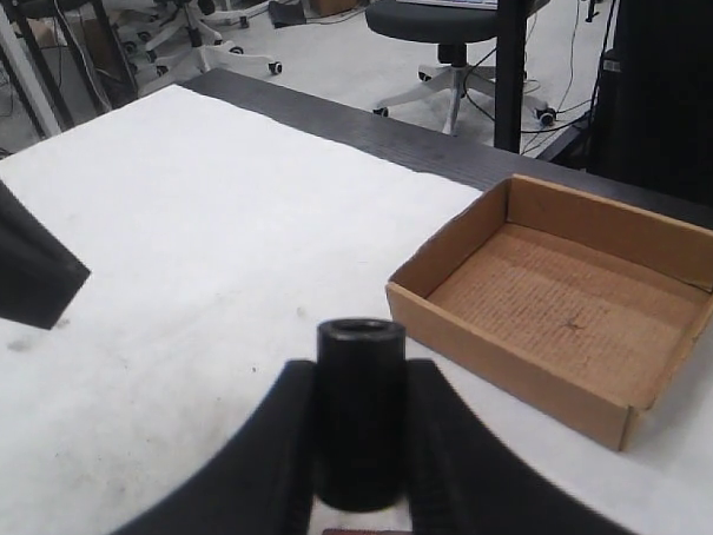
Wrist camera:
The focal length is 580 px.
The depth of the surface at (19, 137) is 243.2 centimetres.
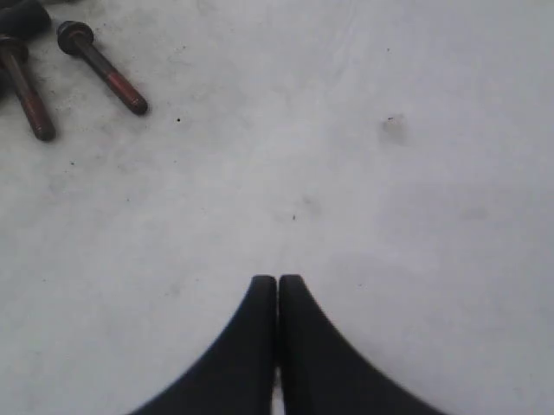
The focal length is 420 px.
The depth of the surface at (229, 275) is 18.1 centimetres.
